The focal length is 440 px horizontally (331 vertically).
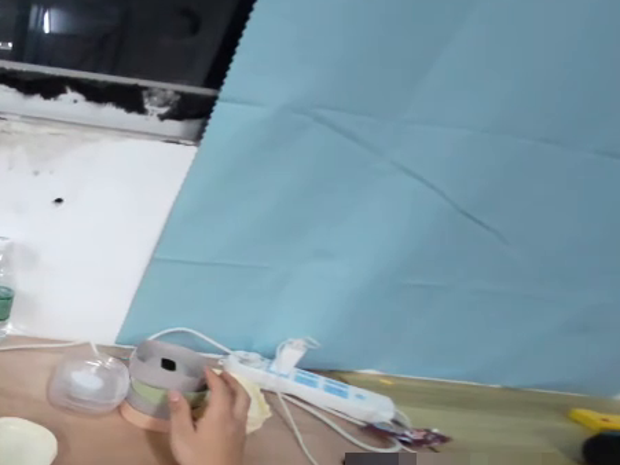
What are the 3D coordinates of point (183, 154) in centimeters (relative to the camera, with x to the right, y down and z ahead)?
(-14.2, -14.5, 64.6)

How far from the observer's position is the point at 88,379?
51.2 centimetres

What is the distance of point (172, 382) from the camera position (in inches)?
19.07

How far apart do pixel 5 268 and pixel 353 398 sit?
0.58 meters

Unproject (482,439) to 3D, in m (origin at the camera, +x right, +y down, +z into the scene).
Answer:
(0.233, 0.386, 0.798)

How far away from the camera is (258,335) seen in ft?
2.73

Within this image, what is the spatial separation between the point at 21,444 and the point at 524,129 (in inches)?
31.33

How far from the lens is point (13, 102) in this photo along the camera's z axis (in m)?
0.55

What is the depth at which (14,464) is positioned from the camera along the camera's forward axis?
31.9 cm

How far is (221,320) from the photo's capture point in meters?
0.79

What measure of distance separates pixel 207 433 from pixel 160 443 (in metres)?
0.09

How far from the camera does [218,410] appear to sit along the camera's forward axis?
45.2cm

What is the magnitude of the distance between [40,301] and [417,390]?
27.37 inches

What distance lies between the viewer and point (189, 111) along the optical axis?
0.66 m

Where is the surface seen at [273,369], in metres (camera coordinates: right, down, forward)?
(-0.023, 0.273, 0.760)

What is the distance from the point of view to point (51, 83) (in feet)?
1.86
